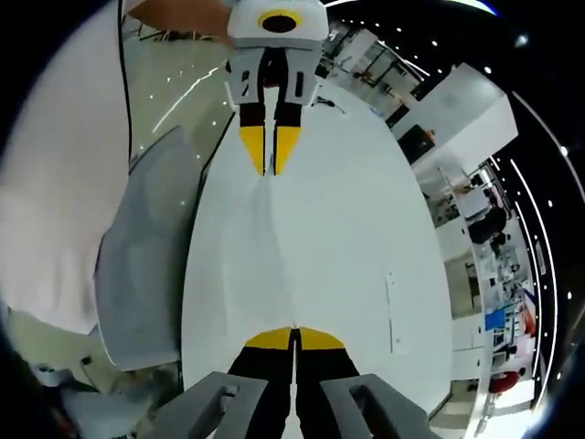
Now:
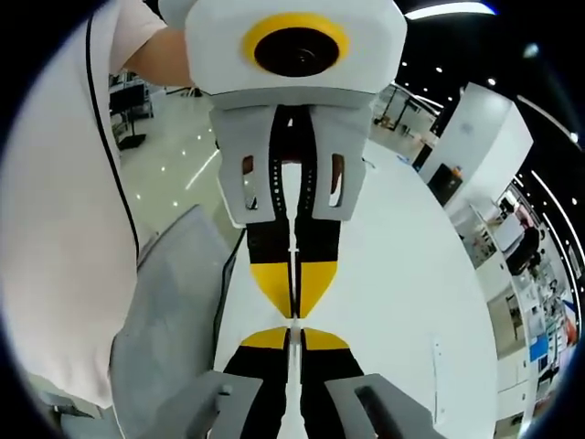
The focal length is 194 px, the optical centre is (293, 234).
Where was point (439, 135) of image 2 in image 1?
[419, 99]
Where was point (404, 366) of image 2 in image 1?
[358, 285]
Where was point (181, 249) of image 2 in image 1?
[163, 161]
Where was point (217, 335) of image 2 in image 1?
[189, 242]
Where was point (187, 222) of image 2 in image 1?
[170, 139]
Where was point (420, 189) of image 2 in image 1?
[387, 140]
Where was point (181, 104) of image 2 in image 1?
[154, 48]
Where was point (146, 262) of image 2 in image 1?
[134, 170]
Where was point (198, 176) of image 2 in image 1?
[168, 117]
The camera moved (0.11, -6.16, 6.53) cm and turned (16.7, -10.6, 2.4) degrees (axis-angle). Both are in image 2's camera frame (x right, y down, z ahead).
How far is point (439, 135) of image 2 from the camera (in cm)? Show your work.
Match in image 1: (419, 99)
Lens distortion: too large to triangulate
Estimated depth ≈ 228.1 cm
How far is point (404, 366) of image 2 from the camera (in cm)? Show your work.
Match in image 1: (358, 285)
Lens distortion: too large to triangulate
Estimated depth ≈ 34.2 cm
